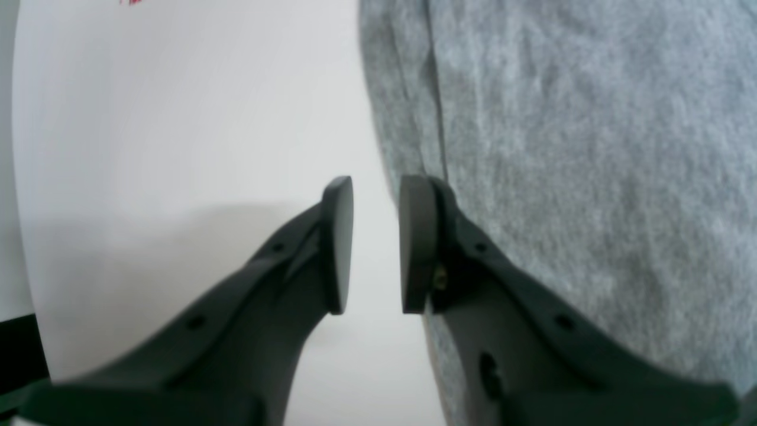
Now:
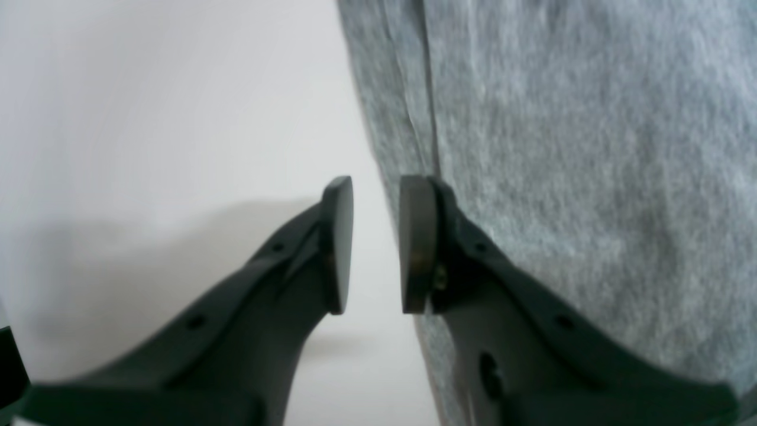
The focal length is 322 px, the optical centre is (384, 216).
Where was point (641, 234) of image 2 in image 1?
[630, 272]
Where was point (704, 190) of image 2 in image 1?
[683, 235]
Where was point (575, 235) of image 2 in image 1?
[571, 272]
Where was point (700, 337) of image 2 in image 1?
[688, 366]
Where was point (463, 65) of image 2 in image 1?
[471, 124]
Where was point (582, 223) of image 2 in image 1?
[577, 262]
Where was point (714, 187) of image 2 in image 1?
[692, 232]
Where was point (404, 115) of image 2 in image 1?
[419, 164]
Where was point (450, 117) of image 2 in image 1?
[460, 167]
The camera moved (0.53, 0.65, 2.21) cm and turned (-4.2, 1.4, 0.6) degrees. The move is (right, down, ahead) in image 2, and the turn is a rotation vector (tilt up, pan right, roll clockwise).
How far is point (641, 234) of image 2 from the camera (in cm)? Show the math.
Same point in image 1: (630, 272)
Lens distortion: small
With the camera's turn undone = (630, 272) rotated by (4.2, -1.4, -0.6) degrees = (616, 245)
Disparity in x = 616 - 641 = -25 px
Pixels from centre = 616 - 384 = 232 px
Depth = (focal length * move right - pixels from centre * move ahead) / disparity = (322 * 0.53 - 232 * 2.21) / (-25) = (170.66 - 512.72) / (-25) = -342.06 / (-25) = 13.7 cm
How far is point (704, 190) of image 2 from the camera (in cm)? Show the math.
Same point in image 1: (683, 235)
Lens distortion: small
With the camera's turn undone = (683, 235) rotated by (4.2, -1.4, -0.6) degrees = (668, 208)
Disparity in x = 668 - 704 = -36 px
Pixels from centre = 668 - 384 = 284 px
Depth = (focal length * move right - pixels from centre * move ahead) / disparity = (322 * 0.53 - 284 * 2.21) / (-36) = (170.66 - 627.64) / (-36) = -456.98 / (-36) = 12.7 cm
